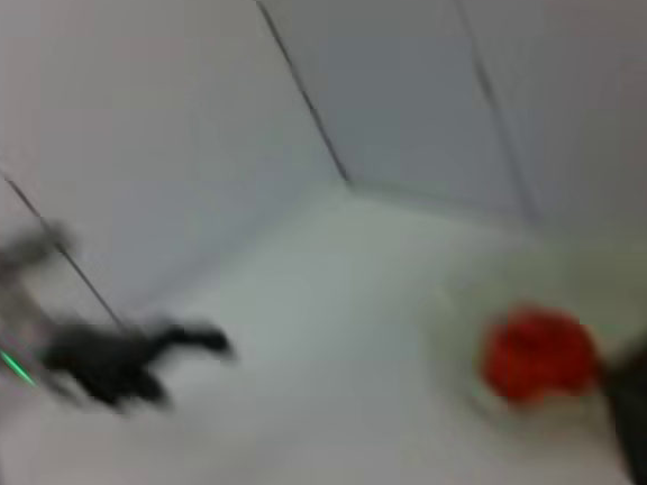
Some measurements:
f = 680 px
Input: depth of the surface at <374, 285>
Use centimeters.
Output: 81.3 cm
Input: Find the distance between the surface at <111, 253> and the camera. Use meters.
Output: 0.930 m
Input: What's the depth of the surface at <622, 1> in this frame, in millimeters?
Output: 478 mm
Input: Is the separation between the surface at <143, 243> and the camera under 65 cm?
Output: no
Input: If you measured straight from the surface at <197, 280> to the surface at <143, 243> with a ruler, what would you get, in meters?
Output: 0.100 m
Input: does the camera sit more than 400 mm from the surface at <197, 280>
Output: yes
